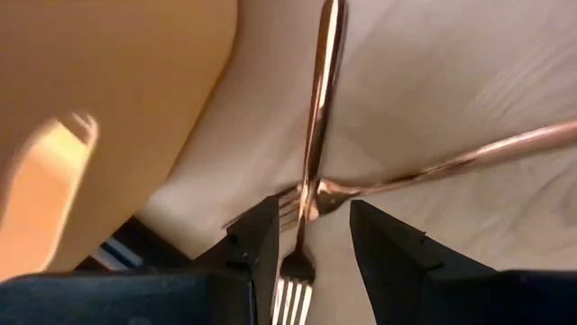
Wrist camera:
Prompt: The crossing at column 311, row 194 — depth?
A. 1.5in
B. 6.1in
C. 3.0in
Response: B

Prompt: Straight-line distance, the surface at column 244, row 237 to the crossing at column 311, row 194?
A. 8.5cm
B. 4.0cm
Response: A

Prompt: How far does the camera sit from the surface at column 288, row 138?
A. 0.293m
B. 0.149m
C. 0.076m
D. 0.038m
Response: B

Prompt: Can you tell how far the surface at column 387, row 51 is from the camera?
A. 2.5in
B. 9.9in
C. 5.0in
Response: C

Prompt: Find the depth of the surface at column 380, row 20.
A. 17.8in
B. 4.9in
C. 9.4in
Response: B

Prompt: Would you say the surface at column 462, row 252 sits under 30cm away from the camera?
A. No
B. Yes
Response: B

